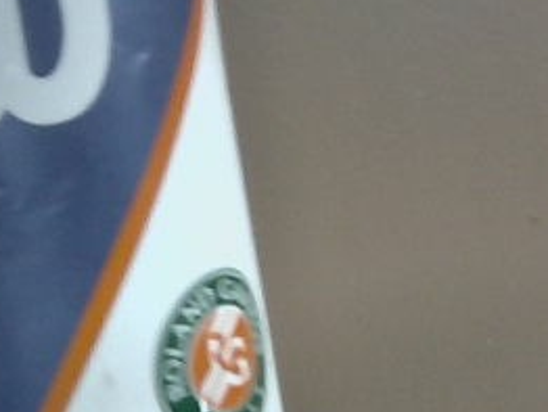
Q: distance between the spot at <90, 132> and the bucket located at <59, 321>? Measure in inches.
~1.2 in
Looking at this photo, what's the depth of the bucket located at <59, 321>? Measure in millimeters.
Somewhere near 152 mm.
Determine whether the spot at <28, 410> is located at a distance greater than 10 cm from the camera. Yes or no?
Yes
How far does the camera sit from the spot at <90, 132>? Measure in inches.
The depth is 5.9 in.
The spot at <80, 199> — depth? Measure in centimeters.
15.1 cm or so.
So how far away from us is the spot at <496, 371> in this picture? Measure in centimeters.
28.0 cm, roughly.
